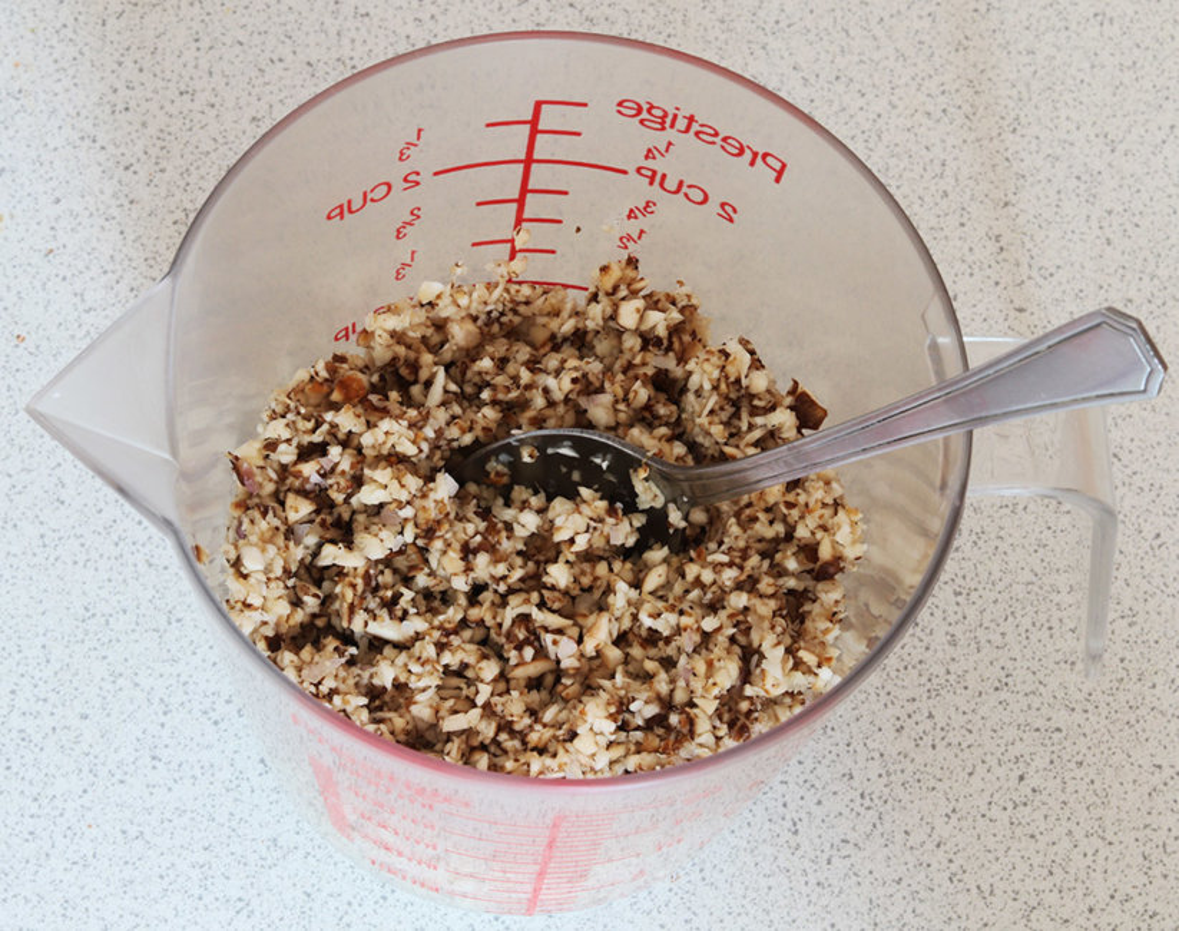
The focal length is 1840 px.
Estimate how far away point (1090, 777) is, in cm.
39.6
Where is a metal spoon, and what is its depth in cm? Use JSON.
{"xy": [904, 423], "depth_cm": 31.3}
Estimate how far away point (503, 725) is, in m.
0.34
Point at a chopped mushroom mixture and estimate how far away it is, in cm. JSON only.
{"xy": [526, 560], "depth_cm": 35.8}
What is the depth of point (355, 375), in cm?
36.3
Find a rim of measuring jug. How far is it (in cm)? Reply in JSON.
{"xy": [694, 764], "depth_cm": 29.4}
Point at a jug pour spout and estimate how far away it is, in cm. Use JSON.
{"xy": [121, 407], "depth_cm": 30.5}
